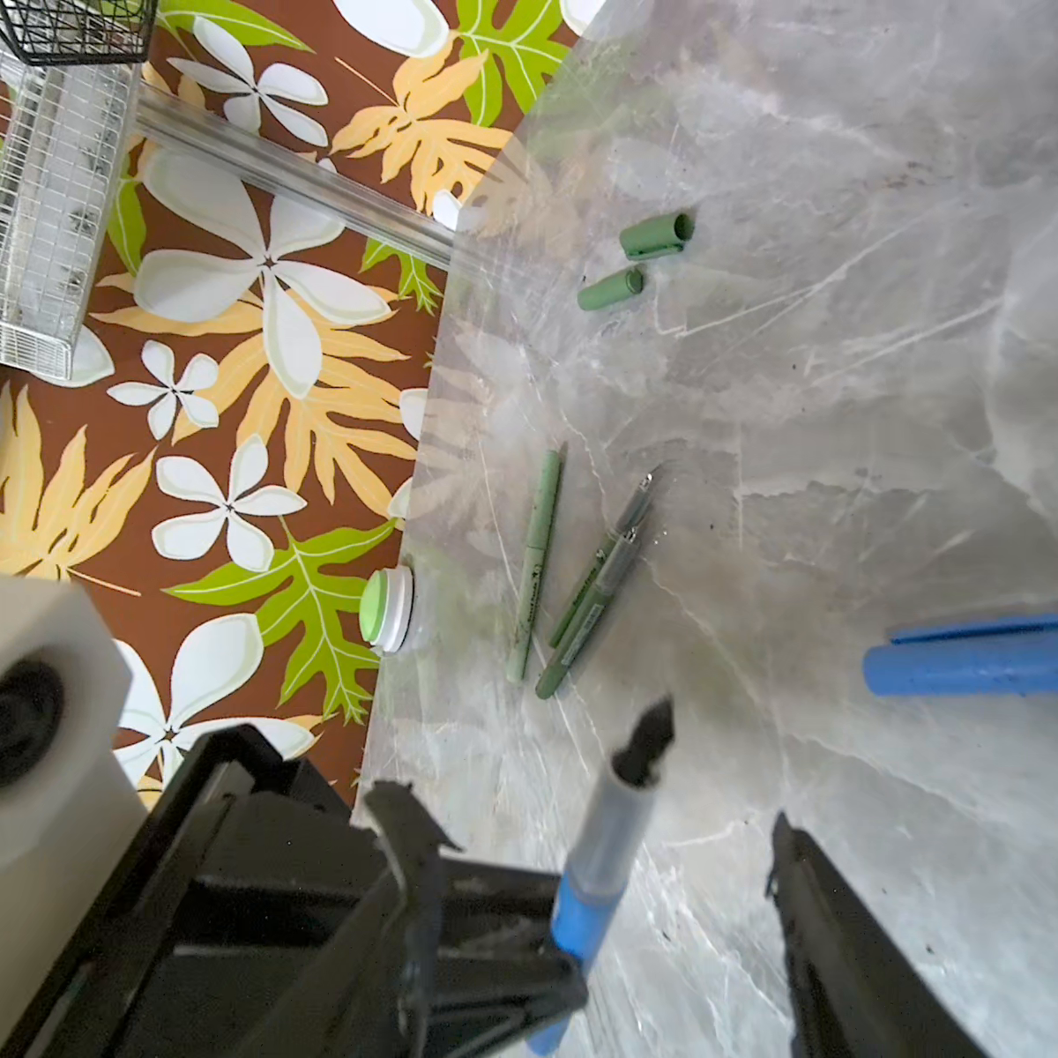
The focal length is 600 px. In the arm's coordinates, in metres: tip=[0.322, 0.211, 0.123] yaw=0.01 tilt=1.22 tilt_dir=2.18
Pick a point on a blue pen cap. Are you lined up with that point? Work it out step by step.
Blue pen cap: pixel (1017, 655)
Spot straight below the gripper: (968, 842)
Gap right in the image ≈ 0.027 m
Gap up in the image ≈ 0.039 m
Image right, in the arm's axes = (cos(yaw), sin(yaw)) = (cos(0.01), sin(0.01)) = (1.000, 0.010)
Image up, in the arm's axes = (-sin(yaw), cos(yaw)) = (-0.010, 1.000)
Move = gap right * image right + gap up * image up = 0.027 * (1.000, 0.010) + 0.039 * (-0.010, 1.000) = (0.027, 0.039) m
Target = tip + move = (0.322, 0.211) + (0.027, 0.039) = (0.349, 0.250) m
Length of the move = sqrt(0.027^2 + 0.039^2) = 0.047 m
Lined up (within 0.02 m)? 0.047 >= 0.02, so no
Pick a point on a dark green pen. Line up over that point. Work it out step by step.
Dark green pen: pixel (612, 575)
Spot straight below the gripper: (968, 842)
Gap right in the image ≈ -0.143 m
Gap up in the image ≈ 0.109 m
Image right, in the arm's axes = (cos(yaw), sin(yaw)) = (cos(0.01), sin(0.01)) = (1.000, 0.010)
Image up, in the arm's axes = (-sin(yaw), cos(yaw)) = (-0.010, 1.000)
Move = gap right * image right + gap up * image up = -0.143 * (1.000, 0.010) + 0.109 * (-0.010, 1.000) = (-0.144, 0.108) m
Target = tip + move = (0.322, 0.211) + (-0.144, 0.108) = (0.178, 0.319) m
Length of the move = sqrt((-0.144)^2 + 0.108^2) = 0.180 m
Already lined up (within 0.02 m)? 0.180 >= 0.02, so no
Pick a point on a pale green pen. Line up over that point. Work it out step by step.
Pale green pen: pixel (541, 519)
Spot straight below the gripper: (968, 842)
Gap right in the image ≈ -0.213 m
Gap up in the image ≈ 0.164 m
Image right, in the arm's axes = (cos(yaw), sin(yaw)) = (cos(0.01), sin(0.01)) = (1.000, 0.010)
Image up, in the arm's axes = (-sin(yaw), cos(yaw)) = (-0.010, 1.000)
Move = gap right * image right + gap up * image up = -0.213 * (1.000, 0.010) + 0.164 * (-0.010, 1.000) = (-0.215, 0.162) m
Target = tip + move = (0.322, 0.211) + (-0.215, 0.162) = (0.107, 0.373) m
Length of the move = sqrt((-0.215)^2 + 0.162^2) = 0.269 m
Already lined up (within 0.02 m)? 0.269 >= 0.02, so no
